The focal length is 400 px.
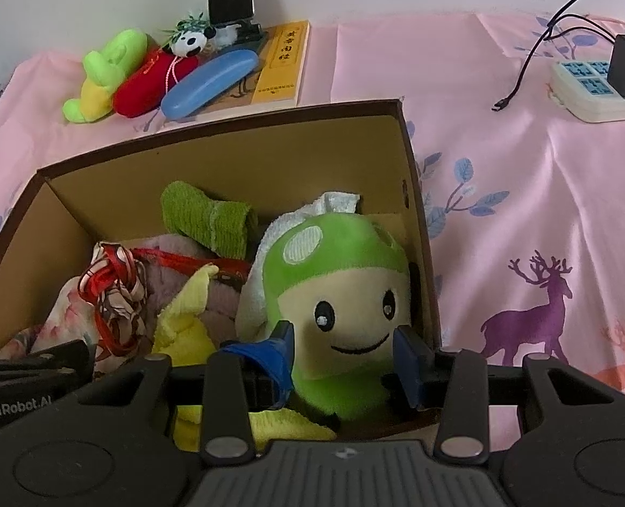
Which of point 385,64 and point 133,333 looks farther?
point 385,64

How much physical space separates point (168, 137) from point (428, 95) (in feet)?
0.978

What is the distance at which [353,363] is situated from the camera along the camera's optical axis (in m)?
0.182

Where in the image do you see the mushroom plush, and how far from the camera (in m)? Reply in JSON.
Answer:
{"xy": [344, 291], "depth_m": 0.183}

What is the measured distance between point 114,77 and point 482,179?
21.49 inches

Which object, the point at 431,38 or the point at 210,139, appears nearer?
the point at 210,139

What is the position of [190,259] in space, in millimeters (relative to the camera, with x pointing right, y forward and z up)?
(-88, 278, -5)

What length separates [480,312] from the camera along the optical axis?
0.262 m

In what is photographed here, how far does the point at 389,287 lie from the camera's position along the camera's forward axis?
0.191 m

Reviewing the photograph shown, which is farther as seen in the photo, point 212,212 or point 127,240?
point 127,240

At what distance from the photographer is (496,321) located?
25.4 cm

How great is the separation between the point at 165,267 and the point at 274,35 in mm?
478

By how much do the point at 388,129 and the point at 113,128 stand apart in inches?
18.41

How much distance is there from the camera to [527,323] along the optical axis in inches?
9.76

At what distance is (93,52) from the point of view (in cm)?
48.7

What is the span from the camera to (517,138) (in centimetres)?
35.6

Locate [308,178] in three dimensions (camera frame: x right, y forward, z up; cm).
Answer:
(-0.3, 30.7, 5.8)

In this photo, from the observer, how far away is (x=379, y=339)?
0.184 m
